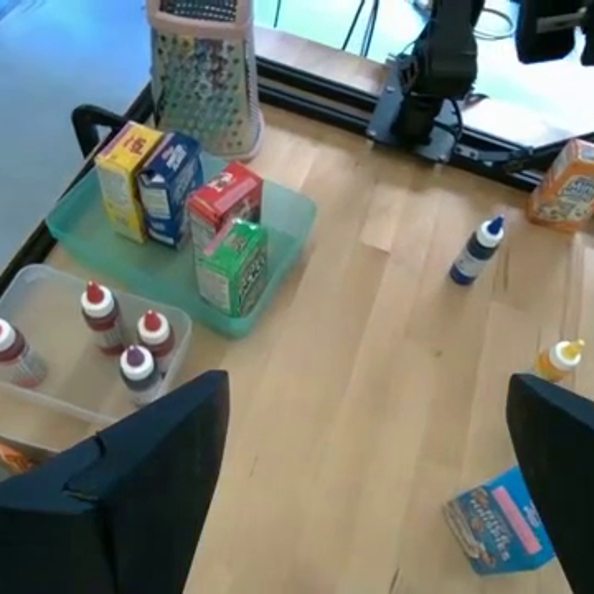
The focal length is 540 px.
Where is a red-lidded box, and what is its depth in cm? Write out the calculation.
Pixel: (225, 200)
Opposite edges: (190, 219), (262, 183)
Size in the image = sqrt((262 - 190)^2 + (219 - 183)^2) = 80 px
Physical size ≈ 8.4 cm
Depth = focal length * physical size / size in the image = 540 * 8.4 / 80 = 56.7 cm
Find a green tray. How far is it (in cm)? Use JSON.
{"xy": [149, 266], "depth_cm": 63.5}
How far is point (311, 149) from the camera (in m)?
0.767
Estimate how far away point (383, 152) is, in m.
0.785
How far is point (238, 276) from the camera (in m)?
0.520
